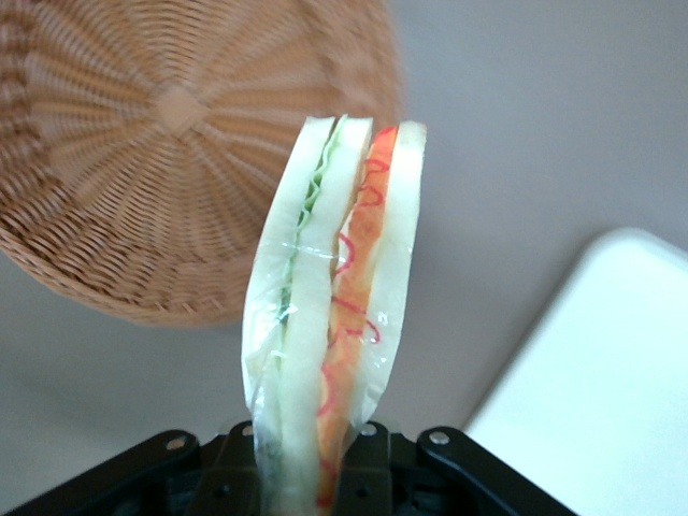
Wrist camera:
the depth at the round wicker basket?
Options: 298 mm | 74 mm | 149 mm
298 mm
